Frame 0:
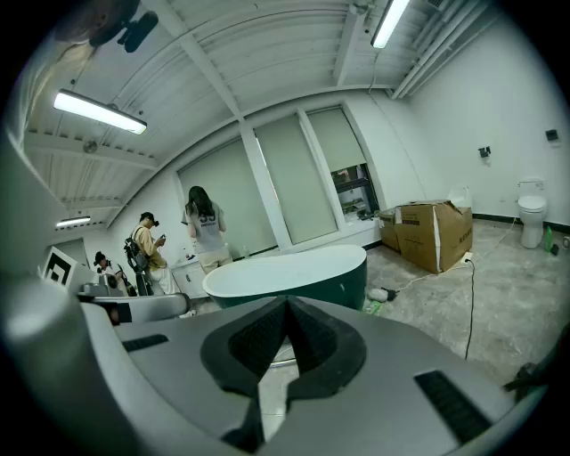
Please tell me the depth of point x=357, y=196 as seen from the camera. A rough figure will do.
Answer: 2.3 m.
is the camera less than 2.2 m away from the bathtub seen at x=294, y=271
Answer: Yes.
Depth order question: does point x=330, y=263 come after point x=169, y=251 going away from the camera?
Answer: No.
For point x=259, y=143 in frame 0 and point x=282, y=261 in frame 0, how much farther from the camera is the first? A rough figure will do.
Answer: 0.8 m.
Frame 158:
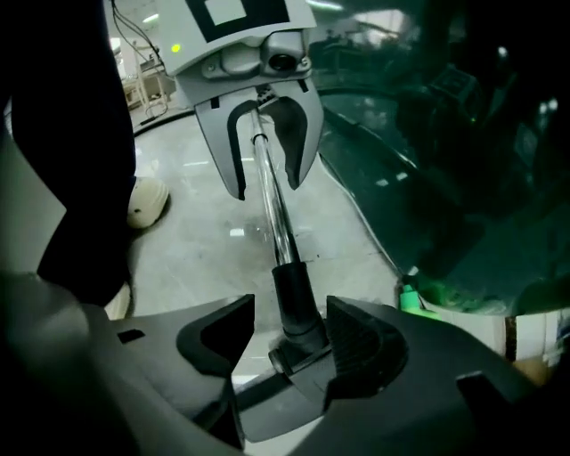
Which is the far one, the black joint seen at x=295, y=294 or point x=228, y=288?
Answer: Point x=228, y=288.
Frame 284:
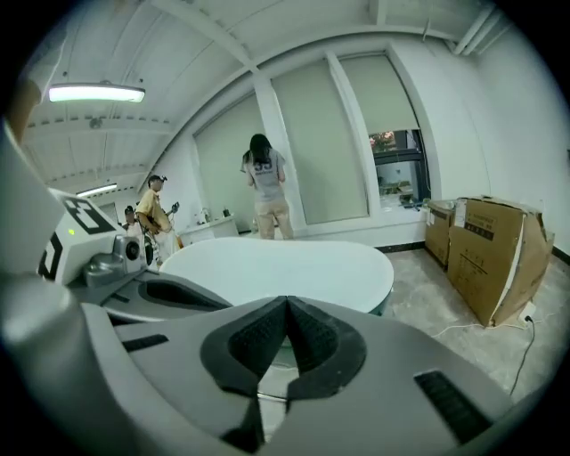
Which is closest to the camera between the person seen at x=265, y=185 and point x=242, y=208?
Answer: The person seen at x=265, y=185.
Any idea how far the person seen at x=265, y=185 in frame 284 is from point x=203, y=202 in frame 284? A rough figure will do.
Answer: 1.7 m.
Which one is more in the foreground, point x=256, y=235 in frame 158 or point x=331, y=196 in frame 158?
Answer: Point x=256, y=235 in frame 158.
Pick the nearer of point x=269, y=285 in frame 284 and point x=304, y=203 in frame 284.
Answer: Point x=269, y=285 in frame 284.
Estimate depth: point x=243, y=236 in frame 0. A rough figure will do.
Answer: 2.4 m.
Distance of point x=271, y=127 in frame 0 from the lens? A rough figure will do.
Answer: 2.1 m.
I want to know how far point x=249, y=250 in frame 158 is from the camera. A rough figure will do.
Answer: 0.2 m.
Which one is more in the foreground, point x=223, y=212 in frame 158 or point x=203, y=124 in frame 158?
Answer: Point x=203, y=124 in frame 158.
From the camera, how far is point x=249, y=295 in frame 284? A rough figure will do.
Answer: 0.9 m.
